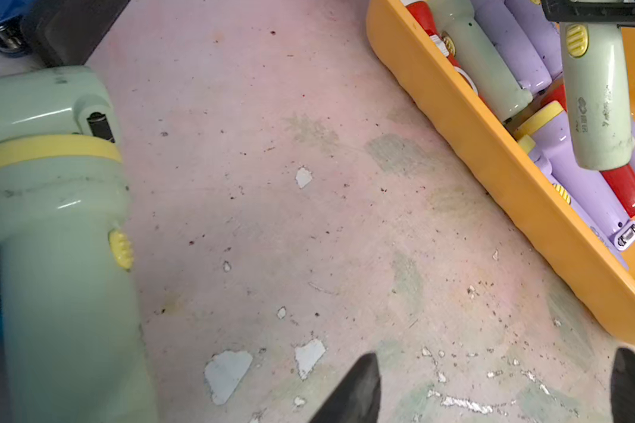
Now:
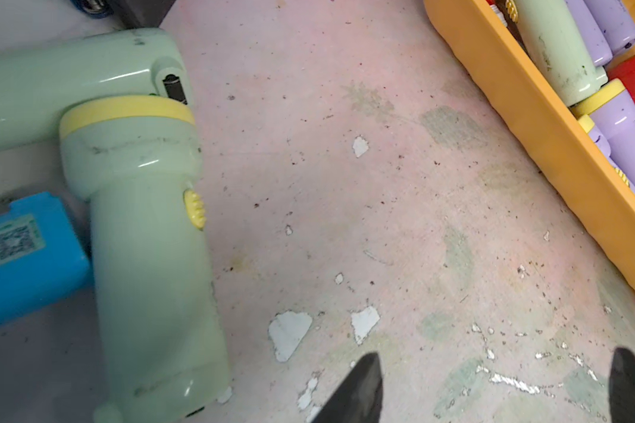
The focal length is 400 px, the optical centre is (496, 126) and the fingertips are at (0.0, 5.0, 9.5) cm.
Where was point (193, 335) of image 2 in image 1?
[119, 383]
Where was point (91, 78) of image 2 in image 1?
[5, 119]
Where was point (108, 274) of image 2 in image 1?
[20, 325]
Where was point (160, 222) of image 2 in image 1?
[82, 265]
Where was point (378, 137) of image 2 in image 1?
[322, 167]
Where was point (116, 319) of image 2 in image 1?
[29, 372]
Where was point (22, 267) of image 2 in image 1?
out of view
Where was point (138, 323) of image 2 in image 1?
[57, 374]
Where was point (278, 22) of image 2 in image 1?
[216, 57]
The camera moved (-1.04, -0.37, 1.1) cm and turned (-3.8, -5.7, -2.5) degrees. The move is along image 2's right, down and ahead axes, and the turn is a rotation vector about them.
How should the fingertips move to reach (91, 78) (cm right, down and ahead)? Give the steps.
In image 1: (5, 119)
Lens distortion: small
Without the rotation = (5, 119) rotated by (3.8, 5.7, 2.5) degrees = (93, 76)
Disparity in x = 93 - 91 = 2 px, too small to triangulate
Depth by eye ~ 17.1 cm
Right of the camera = (x - centre x) * depth / focal length = (91 - 496) * 17.1 / 400 = -17.3 cm
Down from the camera = (y - centre y) * depth / focal length = (78 - 126) * 17.1 / 400 = -2.1 cm
From the fingertips = (right, down, depth) - fingertips = (-17.3, -2.1, 17.1) - (0.0, 5.0, 9.5) = (-17.3, -7.1, 7.6) cm
Between the fingers? no
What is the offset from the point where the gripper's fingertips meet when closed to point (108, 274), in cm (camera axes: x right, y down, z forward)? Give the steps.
In image 1: (20, 325)
Lens distortion: small, but non-square pixels can throw off triangulation
Depth by eye ~ 15.1 cm
Right of the camera ~ -14.7 cm
Down from the camera ~ 5.2 cm
From the fingertips = (right, down, depth) - fingertips = (-14.7, 5.2, 15.1) - (0.0, 5.0, 9.5) = (-14.7, 0.2, 5.6) cm
Between the fingers? no
